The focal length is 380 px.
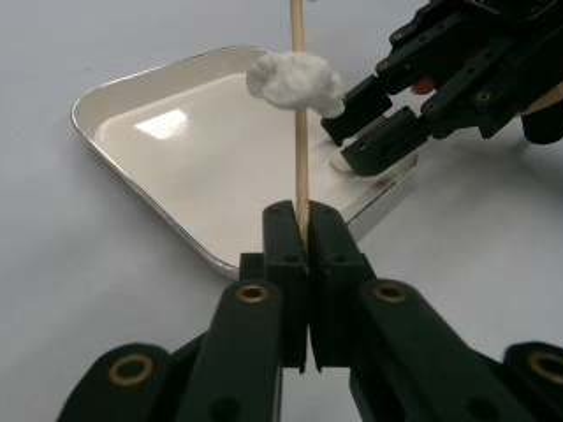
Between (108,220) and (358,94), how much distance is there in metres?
0.148

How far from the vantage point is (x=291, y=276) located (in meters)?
0.078

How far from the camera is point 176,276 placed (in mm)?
157

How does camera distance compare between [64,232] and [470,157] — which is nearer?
[64,232]

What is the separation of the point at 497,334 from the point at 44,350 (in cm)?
18.1

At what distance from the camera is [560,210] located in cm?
24.2

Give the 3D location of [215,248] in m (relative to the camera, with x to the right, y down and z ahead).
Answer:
(-0.030, 0.017, 0.169)

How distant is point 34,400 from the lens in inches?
4.60

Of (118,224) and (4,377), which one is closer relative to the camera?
(4,377)

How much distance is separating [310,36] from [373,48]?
0.196 ft

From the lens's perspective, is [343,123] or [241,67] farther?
[241,67]

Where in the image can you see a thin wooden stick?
[301, 115]

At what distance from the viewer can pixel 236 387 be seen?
4.9cm

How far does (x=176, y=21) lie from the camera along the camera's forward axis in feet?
1.039

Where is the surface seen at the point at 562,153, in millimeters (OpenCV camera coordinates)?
(203, -41, 288)

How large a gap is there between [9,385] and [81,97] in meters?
0.139

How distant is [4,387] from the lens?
117 millimetres

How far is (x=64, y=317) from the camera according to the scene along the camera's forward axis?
0.446 ft
